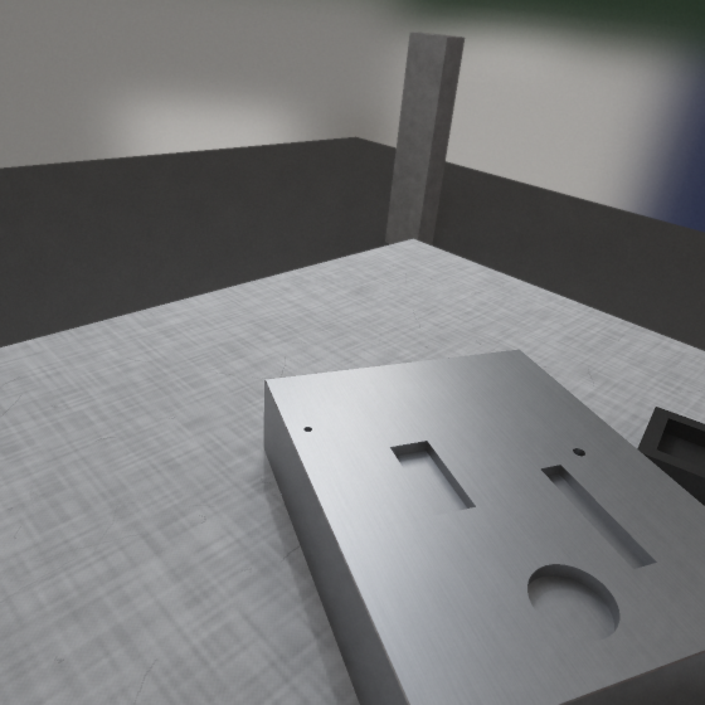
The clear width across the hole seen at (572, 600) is 3.1 centimetres.
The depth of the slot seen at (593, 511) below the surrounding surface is 0.5 centimetres.
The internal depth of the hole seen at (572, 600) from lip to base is 0.6 centimetres.
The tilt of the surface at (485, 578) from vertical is 90 deg.
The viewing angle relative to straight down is 61 deg.
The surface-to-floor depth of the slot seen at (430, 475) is 0.6 centimetres.
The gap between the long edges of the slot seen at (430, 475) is 1.9 centimetres.
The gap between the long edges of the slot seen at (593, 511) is 1.2 centimetres.
